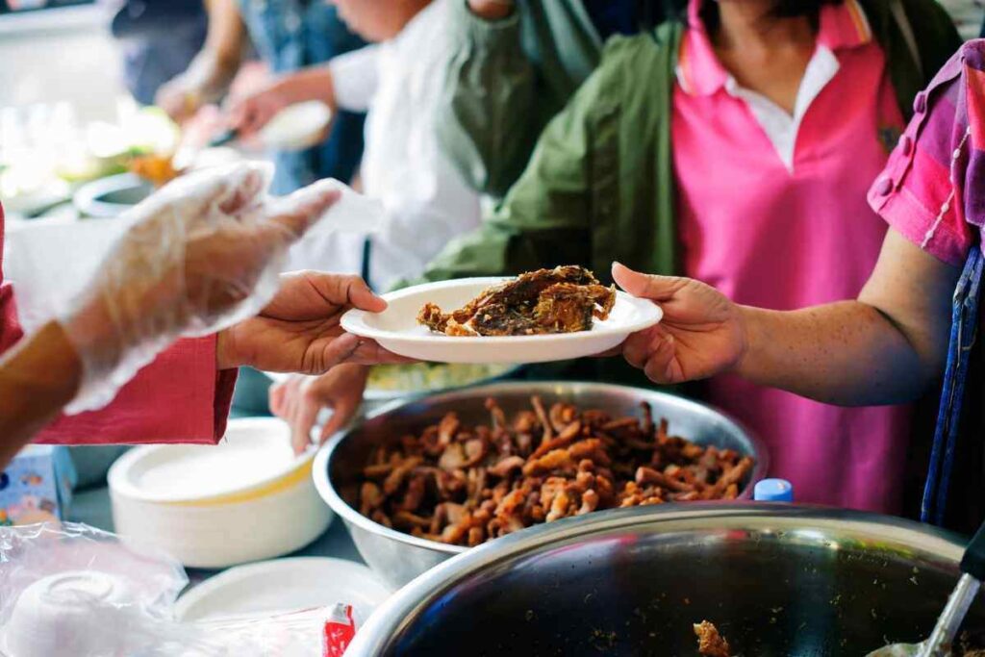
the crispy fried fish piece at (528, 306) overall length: 162 mm
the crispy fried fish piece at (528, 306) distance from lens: 1195 mm
